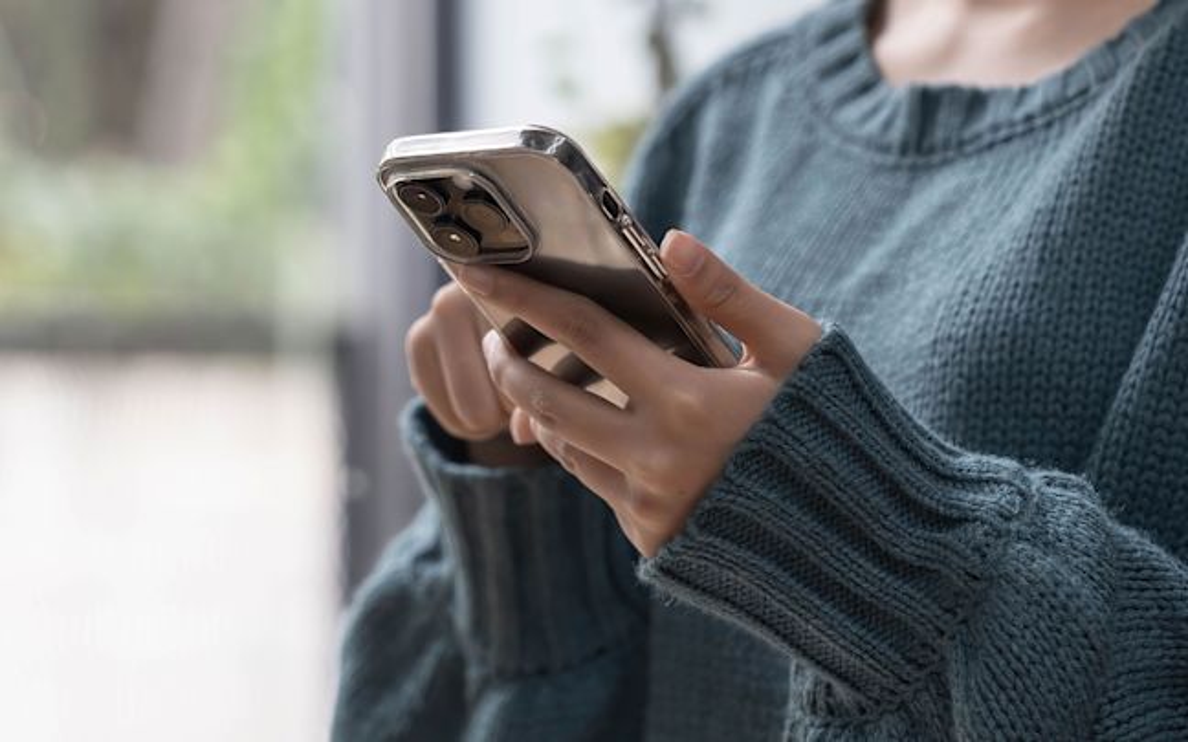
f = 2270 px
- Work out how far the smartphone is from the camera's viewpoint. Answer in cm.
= 71.5
